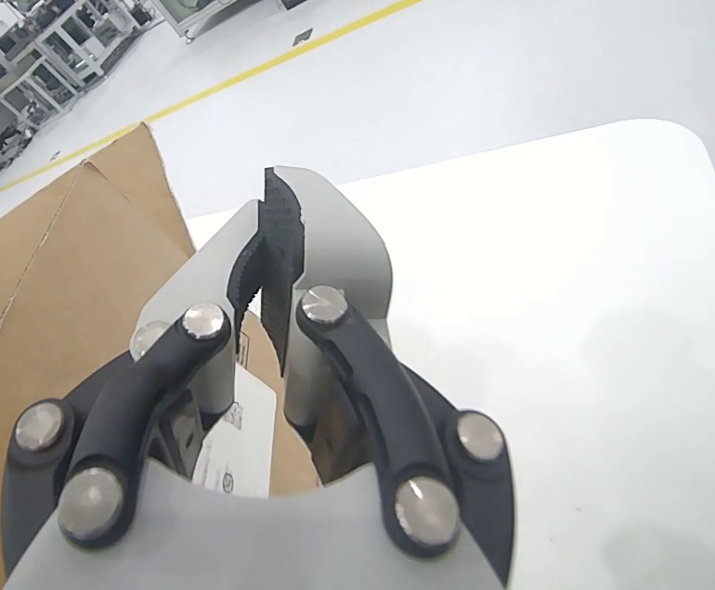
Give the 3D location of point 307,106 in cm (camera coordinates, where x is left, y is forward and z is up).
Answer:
(21.4, 184.6, 82.0)

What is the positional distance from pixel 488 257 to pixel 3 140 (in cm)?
528.3

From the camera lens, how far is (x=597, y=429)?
0.309 metres

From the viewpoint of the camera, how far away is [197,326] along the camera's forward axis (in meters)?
0.082

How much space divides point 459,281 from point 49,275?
31.1cm

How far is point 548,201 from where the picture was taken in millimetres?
396

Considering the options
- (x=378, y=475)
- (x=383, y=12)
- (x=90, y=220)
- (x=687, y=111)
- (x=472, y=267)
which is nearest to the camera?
(x=378, y=475)

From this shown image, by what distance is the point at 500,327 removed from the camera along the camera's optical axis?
0.364m

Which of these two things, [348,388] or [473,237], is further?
[473,237]

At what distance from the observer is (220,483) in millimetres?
262

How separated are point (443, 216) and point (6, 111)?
5.138 m

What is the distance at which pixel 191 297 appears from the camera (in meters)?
0.091

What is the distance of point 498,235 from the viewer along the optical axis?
15.87 inches

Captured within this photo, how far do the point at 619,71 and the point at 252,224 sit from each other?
146.5cm

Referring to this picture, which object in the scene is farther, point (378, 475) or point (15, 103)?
point (15, 103)

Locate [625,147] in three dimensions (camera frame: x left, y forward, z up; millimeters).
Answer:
(-222, 386, 122)

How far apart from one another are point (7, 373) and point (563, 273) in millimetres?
355

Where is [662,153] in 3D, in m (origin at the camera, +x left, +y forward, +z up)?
(-0.241, 0.370, 0.111)

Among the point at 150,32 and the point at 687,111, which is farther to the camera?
the point at 150,32

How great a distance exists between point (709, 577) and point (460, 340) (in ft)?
0.601

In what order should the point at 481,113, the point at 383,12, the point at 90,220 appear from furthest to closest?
the point at 383,12
the point at 481,113
the point at 90,220

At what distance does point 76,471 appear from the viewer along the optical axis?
2.44 inches

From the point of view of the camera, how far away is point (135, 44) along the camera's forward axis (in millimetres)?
3946
